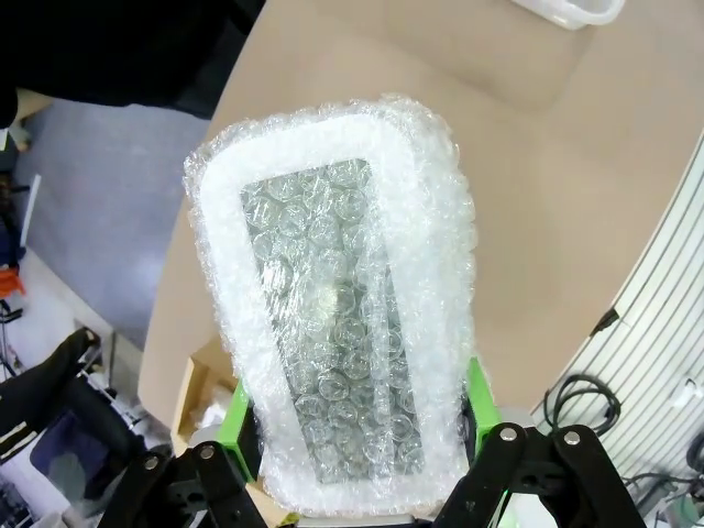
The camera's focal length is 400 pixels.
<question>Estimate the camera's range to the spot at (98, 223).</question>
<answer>Looks like 1.797 m.</answer>
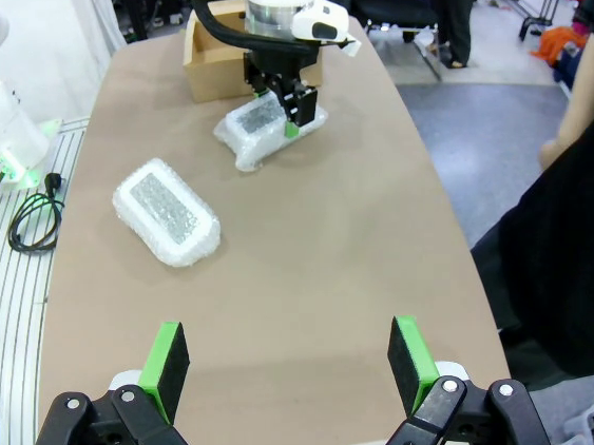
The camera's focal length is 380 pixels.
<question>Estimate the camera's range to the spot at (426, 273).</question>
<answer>Looks like 0.478 m.</answer>
